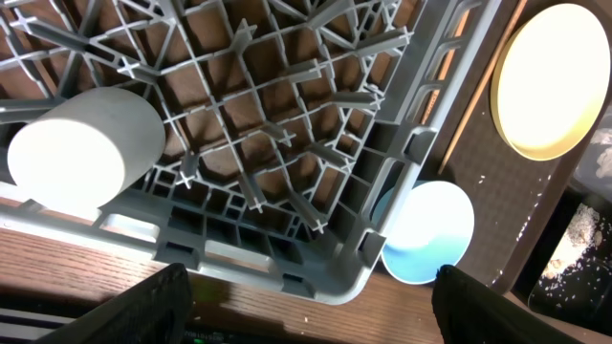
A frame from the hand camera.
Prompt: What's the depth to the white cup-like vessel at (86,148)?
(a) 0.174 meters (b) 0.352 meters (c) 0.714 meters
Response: (a)

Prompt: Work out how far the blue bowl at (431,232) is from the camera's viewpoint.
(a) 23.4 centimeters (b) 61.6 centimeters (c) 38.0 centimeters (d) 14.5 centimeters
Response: (c)

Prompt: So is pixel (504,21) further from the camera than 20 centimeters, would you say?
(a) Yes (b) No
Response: (a)

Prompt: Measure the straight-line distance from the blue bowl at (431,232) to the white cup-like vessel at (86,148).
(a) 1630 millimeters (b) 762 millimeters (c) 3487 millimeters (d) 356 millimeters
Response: (d)

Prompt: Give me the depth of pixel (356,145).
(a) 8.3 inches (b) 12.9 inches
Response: (b)

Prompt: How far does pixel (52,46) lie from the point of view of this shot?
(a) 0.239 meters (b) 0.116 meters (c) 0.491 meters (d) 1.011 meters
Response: (a)

